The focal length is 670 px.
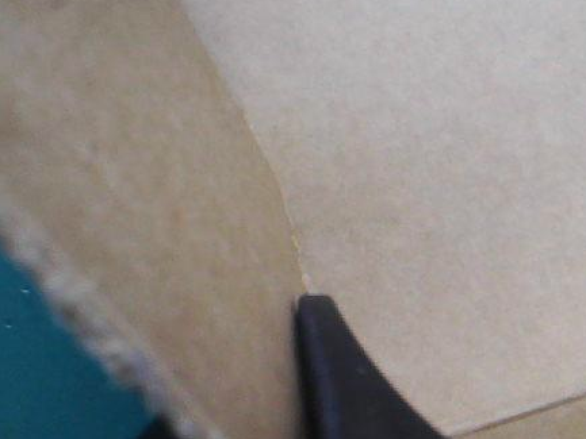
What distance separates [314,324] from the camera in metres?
0.105

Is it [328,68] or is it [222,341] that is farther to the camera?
[328,68]

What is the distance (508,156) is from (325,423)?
0.392ft

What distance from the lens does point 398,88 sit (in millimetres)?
170

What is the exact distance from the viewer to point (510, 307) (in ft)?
0.637

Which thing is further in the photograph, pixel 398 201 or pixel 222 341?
pixel 398 201

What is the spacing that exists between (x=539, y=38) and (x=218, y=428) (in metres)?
0.135

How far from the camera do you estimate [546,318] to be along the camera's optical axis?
7.69 inches

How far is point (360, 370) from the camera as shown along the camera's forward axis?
9.2 centimetres

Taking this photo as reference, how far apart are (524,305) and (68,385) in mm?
139

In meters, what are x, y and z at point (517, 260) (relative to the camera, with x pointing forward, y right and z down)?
(0.190, 0.062, 0.011)

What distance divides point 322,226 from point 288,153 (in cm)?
2.3

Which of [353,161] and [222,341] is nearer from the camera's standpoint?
[222,341]

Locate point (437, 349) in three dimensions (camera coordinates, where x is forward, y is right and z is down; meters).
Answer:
(0.198, 0.042, 0.037)

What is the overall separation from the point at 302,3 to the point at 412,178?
0.055 metres

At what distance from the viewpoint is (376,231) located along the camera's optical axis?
184 millimetres

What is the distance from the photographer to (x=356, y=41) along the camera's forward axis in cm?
16.6

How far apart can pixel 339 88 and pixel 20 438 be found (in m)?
0.150

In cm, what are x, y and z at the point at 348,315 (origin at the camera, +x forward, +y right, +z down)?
(19.3, 1.6, 2.7)

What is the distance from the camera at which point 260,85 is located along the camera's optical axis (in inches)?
6.58

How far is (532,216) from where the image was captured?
18.6cm
